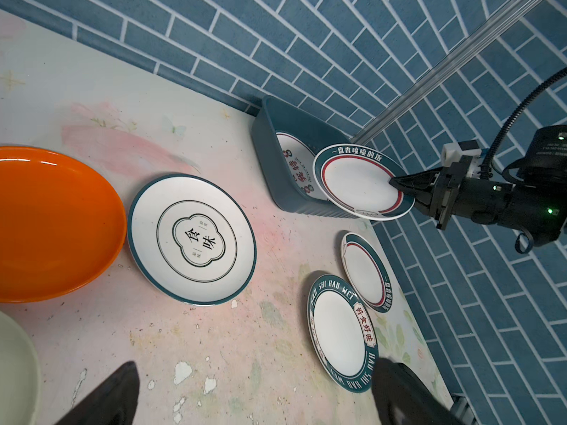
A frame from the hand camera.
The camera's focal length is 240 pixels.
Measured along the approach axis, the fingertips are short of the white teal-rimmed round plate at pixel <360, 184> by 35.4 centimeters.
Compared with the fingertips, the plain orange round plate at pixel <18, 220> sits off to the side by 22.0 centimeters to the left.
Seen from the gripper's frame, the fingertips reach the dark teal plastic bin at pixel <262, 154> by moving 2.2 centimeters to the right, 0.2 centimeters up and 43.5 centimeters forward.
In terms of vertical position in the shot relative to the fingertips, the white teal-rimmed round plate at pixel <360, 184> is further up.
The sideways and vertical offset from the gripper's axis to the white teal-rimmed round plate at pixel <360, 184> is 19.5 centimeters to the right and 3.3 centimeters down.
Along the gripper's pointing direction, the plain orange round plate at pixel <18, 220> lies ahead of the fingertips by 14.8 centimeters.
